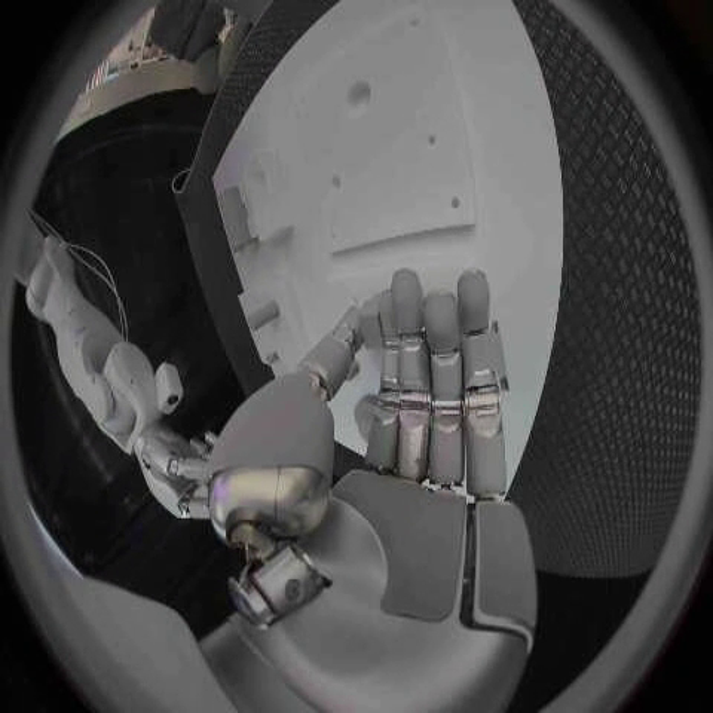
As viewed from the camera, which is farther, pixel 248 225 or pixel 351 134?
pixel 248 225

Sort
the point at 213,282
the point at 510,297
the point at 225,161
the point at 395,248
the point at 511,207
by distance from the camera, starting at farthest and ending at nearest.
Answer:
the point at 213,282, the point at 225,161, the point at 395,248, the point at 510,297, the point at 511,207

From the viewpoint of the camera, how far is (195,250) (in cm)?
40.1

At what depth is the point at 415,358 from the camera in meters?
0.097

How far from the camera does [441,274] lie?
0.362 feet

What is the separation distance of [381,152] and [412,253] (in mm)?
56

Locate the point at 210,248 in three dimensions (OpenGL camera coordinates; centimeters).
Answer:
(-31.3, 17.9, -32.9)

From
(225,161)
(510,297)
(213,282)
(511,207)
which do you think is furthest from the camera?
(213,282)

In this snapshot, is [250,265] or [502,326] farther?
[250,265]

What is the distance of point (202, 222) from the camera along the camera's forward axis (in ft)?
1.010

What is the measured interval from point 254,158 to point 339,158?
94 mm

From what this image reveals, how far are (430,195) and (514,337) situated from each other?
86mm

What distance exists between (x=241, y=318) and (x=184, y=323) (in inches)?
18.21

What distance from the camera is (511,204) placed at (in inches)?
3.05

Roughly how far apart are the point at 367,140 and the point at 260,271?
0.642 feet

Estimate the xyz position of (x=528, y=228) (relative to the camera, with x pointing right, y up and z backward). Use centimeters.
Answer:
(9.0, 5.5, -7.7)

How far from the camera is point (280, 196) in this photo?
0.155m

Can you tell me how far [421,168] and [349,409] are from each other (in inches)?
8.51

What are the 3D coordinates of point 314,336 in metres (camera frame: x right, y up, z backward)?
(-0.052, 0.018, -0.223)

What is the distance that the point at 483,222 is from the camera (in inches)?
3.59

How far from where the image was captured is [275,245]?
7.86 inches

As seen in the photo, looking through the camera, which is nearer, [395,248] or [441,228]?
[441,228]

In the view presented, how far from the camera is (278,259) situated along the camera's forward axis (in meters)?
0.206
